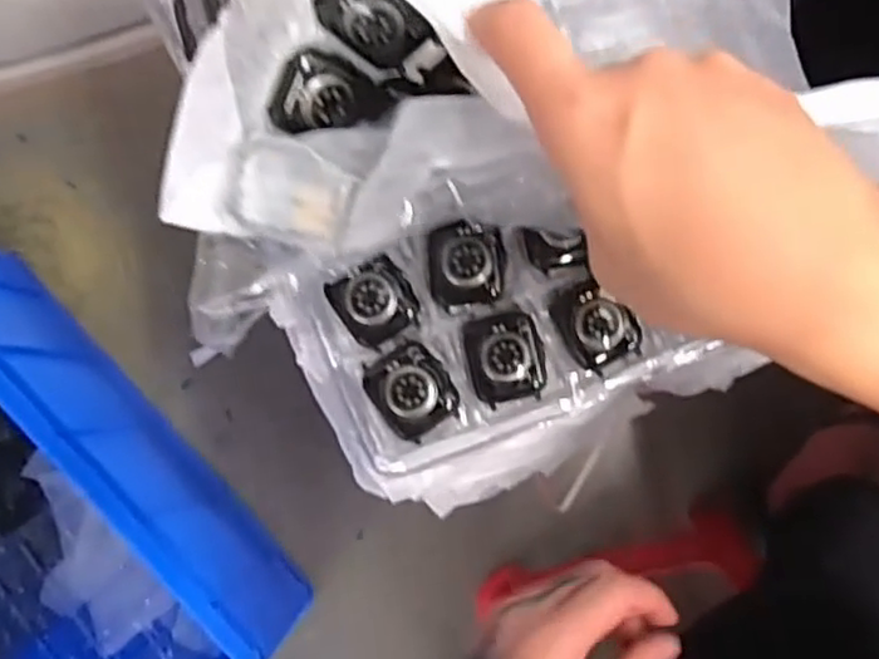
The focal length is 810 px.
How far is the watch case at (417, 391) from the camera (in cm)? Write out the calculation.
Endpoints: (384, 354), (436, 427)
Actual size ≈ 4.4 cm
Apparent size = √((436 - 384)² + (427 - 354)²) = 90 px
Distance from the camera = focal length · actual size / apparent size = 810 · 4.4 / 90 = 39.6 cm
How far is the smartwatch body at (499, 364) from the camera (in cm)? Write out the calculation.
Endpoints: (495, 314), (515, 401)
Actual size ≈ 4.5 cm
Apparent size = √((515 - 495)² + (401 - 314)²) = 89 px
Distance from the camera = focal length · actual size / apparent size = 810 · 4.5 / 89 = 41.0 cm
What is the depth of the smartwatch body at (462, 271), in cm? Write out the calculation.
Endpoints: (461, 220), (461, 308)
Actual size ≈ 4.4 cm
Apparent size = 308 - 220 = 88 px
Distance from the camera = focal length · actual size / apparent size = 810 · 4.4 / 88 = 40.5 cm
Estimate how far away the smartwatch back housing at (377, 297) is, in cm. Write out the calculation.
Endpoints: (354, 268), (396, 337)
Actual size ≈ 4.1 cm
Apparent size = √((396 - 354)² + (337 - 268)²) = 81 px
Distance from the camera = focal length · actual size / apparent size = 810 · 4.1 / 81 = 41.0 cm
